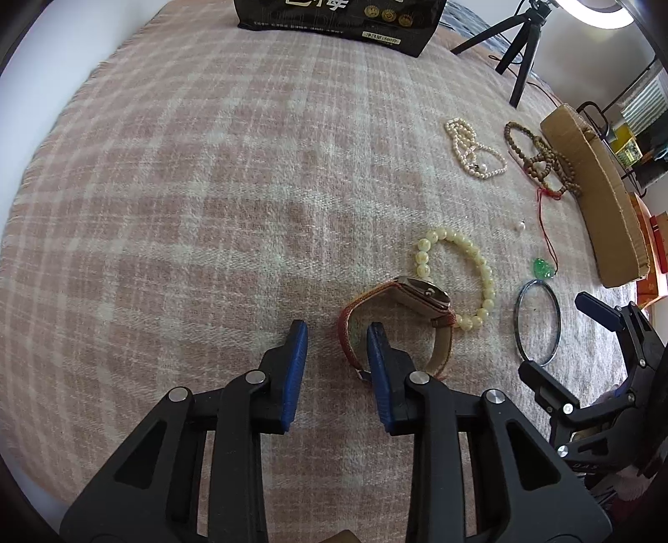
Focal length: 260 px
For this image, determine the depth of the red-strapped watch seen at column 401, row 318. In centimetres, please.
Approximately 13.3 cm.

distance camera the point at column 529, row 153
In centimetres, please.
21.7 cm or so.

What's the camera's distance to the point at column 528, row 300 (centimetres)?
Looks like 15.2 cm.

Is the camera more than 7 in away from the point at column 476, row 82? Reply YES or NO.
YES.

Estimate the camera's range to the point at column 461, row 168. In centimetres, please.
17.5 cm or so.

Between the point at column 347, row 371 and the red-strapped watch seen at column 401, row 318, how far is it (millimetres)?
Roughly 40 mm.

